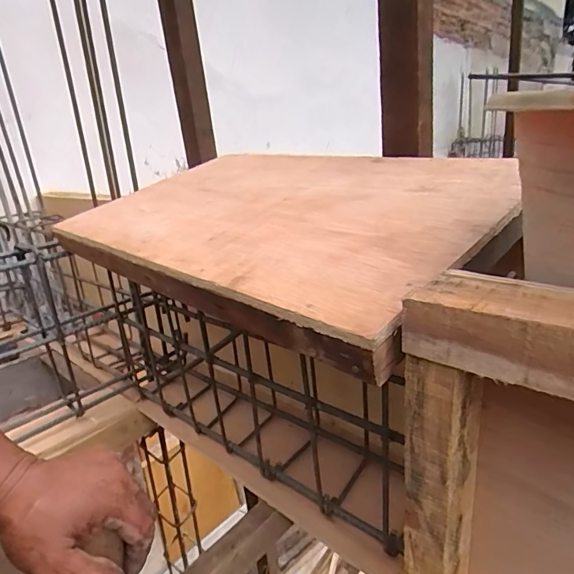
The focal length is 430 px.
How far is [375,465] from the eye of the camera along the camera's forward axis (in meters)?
0.668

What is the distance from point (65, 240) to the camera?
71.3 cm

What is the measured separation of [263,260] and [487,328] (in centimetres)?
24.0

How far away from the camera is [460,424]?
11.82 inches

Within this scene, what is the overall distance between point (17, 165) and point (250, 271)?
1.165m

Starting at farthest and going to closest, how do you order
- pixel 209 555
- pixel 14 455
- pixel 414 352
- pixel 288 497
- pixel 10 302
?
1. pixel 10 302
2. pixel 288 497
3. pixel 209 555
4. pixel 14 455
5. pixel 414 352

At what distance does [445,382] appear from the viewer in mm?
285

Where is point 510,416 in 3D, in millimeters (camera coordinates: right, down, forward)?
(170, 98, 323)

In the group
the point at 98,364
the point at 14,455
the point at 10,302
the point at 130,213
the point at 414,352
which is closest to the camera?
the point at 414,352

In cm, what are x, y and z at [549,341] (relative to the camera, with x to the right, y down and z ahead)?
(14.3, 2.9, 23.1)

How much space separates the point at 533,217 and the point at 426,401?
0.154m

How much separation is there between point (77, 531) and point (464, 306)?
0.313 m

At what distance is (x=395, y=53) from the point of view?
2.031 ft

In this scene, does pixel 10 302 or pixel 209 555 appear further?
pixel 10 302

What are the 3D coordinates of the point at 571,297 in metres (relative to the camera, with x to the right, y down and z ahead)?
(0.175, 0.007, 0.261)

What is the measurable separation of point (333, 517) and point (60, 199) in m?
1.160

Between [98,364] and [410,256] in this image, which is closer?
[410,256]

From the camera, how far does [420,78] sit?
2.157 ft

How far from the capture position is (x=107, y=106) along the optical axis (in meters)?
0.858

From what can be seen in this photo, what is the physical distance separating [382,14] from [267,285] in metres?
0.487

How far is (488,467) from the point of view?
0.346 metres

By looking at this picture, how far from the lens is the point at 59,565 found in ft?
0.965

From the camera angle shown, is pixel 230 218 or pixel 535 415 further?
pixel 230 218
